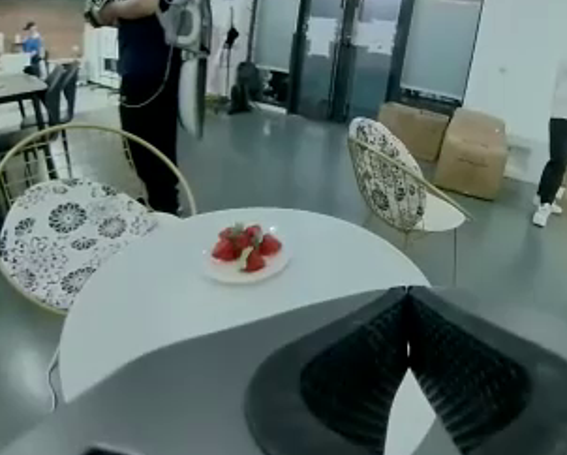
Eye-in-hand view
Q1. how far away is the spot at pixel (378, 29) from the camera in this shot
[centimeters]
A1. 295 cm from the camera.

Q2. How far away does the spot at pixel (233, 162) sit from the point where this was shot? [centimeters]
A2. It's roughly 276 cm from the lens.

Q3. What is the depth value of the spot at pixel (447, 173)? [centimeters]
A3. About 206 cm from the camera.

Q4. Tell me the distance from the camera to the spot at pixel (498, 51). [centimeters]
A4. Looks like 200 cm.

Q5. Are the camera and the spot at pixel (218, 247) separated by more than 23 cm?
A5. yes

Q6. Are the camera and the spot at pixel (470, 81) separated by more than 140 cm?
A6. yes

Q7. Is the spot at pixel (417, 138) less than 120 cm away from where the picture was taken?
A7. no

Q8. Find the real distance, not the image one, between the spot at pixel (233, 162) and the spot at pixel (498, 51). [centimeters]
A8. Looks like 302 cm.

